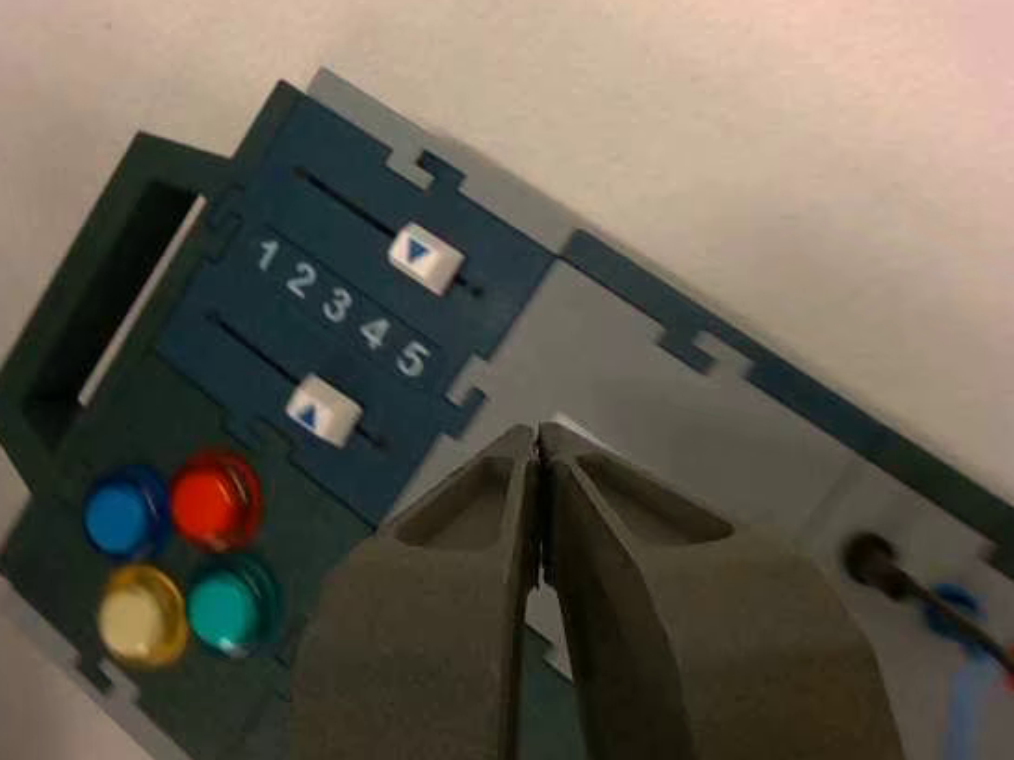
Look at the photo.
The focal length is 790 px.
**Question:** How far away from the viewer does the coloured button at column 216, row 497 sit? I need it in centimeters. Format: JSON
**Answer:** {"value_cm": 24.6}

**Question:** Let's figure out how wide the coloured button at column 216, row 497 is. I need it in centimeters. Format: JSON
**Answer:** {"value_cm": 2.8}

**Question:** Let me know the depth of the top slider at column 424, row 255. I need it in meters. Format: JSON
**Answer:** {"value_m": 0.227}

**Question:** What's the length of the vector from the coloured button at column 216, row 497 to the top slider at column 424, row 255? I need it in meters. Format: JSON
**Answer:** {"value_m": 0.101}

